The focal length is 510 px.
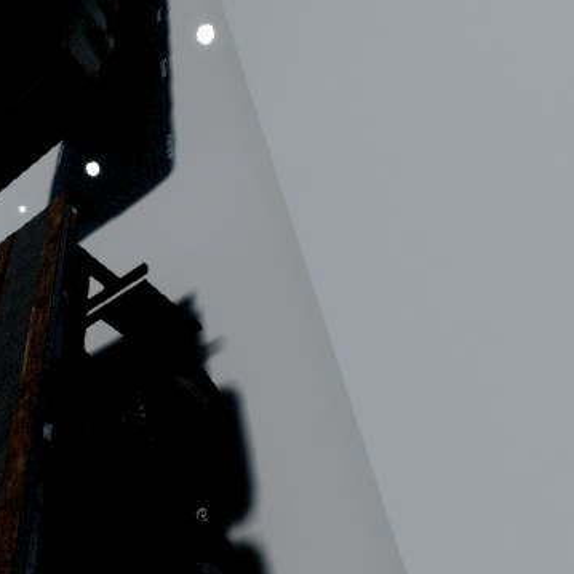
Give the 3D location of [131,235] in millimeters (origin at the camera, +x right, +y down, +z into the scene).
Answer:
(-1985, -625, 6391)

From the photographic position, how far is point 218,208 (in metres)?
5.69

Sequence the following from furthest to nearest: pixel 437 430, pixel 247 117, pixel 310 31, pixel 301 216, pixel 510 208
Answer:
pixel 247 117 → pixel 310 31 → pixel 301 216 → pixel 510 208 → pixel 437 430

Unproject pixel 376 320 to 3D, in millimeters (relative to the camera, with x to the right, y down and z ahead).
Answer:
(526, 224, 3209)

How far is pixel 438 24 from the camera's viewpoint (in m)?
4.60

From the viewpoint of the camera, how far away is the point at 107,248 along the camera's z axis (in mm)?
6562

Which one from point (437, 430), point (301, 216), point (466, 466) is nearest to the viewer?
point (466, 466)

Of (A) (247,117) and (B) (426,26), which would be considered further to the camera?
(A) (247,117)

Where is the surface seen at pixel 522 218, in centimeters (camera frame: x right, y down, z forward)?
(129, -36, 312)

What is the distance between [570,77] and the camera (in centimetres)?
355

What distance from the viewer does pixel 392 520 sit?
2453 mm

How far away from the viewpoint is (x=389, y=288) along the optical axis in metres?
3.29

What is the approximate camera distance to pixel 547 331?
2667mm

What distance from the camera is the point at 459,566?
87.3 inches

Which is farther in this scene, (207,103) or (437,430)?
(207,103)

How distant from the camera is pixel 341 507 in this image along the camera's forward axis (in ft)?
10.1

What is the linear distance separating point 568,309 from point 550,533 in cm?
107

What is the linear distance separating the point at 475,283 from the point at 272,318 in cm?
176

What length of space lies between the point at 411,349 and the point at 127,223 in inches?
189

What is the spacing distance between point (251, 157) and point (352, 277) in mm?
2897

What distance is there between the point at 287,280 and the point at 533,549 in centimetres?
280

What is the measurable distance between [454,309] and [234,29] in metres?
5.45

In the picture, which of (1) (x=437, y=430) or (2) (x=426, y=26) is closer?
(1) (x=437, y=430)
